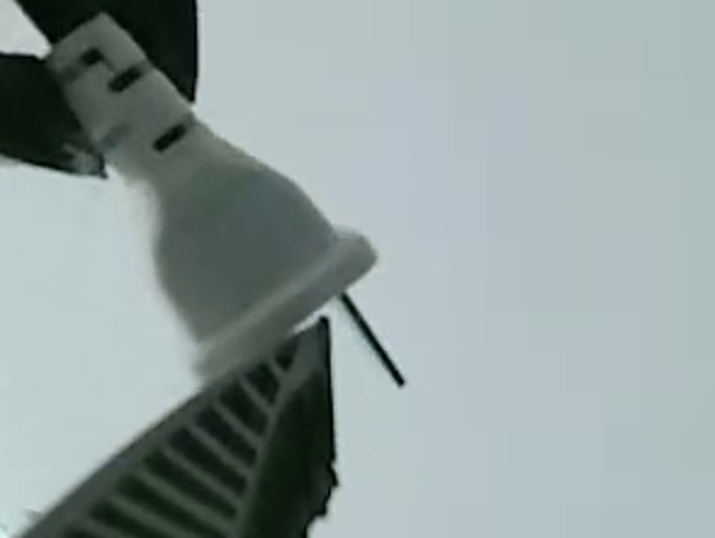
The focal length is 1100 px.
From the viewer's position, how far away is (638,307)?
0.508m

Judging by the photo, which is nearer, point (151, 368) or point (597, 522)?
point (597, 522)

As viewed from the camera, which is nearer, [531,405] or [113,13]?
[113,13]

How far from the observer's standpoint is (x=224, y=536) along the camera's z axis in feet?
0.312

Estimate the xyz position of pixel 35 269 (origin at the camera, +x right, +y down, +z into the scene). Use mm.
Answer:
(-205, -1, 727)

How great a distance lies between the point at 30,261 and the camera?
0.729m

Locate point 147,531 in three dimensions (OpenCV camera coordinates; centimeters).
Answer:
(-1.7, 2.1, 9.4)

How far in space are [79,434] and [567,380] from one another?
325 mm

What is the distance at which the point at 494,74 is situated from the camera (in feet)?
1.819

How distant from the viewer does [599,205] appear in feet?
1.702

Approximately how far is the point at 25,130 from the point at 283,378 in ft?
0.121

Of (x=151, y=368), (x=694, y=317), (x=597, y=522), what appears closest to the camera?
(x=694, y=317)

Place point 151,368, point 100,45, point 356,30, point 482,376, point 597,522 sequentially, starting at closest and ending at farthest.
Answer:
point 100,45
point 597,522
point 482,376
point 356,30
point 151,368

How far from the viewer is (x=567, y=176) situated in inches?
20.86

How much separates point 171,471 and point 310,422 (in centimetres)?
2.1

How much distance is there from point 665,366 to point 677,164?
9.3 cm

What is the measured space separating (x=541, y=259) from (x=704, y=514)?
0.139 metres

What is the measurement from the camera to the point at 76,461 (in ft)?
2.328

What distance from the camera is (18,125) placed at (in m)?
0.114

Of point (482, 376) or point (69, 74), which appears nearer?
point (69, 74)

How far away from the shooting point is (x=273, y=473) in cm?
10.4

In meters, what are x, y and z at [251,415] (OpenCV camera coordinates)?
(-0.010, 0.014, 0.109)

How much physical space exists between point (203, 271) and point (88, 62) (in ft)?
0.086
